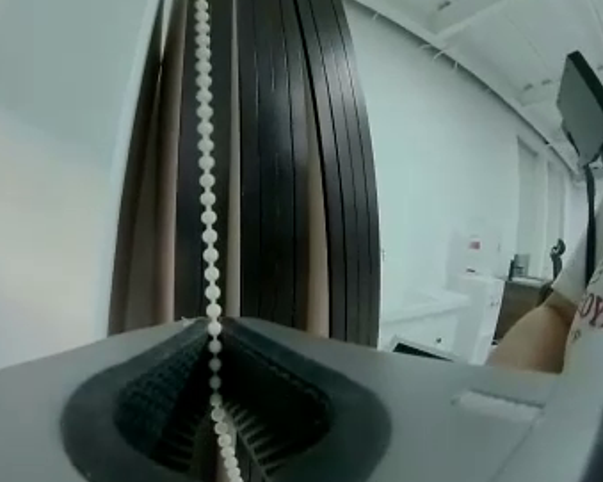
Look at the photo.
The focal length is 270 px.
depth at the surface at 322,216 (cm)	49
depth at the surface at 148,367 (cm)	7
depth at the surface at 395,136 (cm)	179
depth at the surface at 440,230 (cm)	209
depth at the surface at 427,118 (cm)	198
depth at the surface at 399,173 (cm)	182
